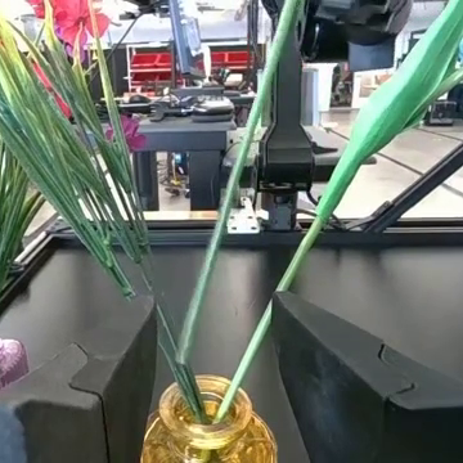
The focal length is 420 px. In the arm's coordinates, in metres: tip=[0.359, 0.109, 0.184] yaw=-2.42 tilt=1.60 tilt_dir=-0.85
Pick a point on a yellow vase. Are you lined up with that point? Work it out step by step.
Yellow vase: at (206, 431)
Where the gripper would land, going straight down: below the image
Offset right in the image ≈ -0.003 m
Offset up in the image ≈ 0.056 m
Image right, in the arm's axes = (cos(yaw), sin(yaw)) = (cos(-2.42), sin(-2.42)) = (-0.751, -0.661)
Image up, in the arm's axes = (-sin(yaw), cos(yaw)) = (0.661, -0.751)
Move = offset right × image right + offset up × image up = -0.003 × (-0.751, -0.661) + 0.056 × (0.661, -0.751) = (0.039, -0.040) m
Goal = tip + move = (0.359, 0.109) + (0.039, -0.040) = (0.398, 0.069) m
Length of the move = √(0.039² + (-0.040)²) = 0.056 m
Lined up (within 0.02 m)? 0.056 ≥ 0.02, so no
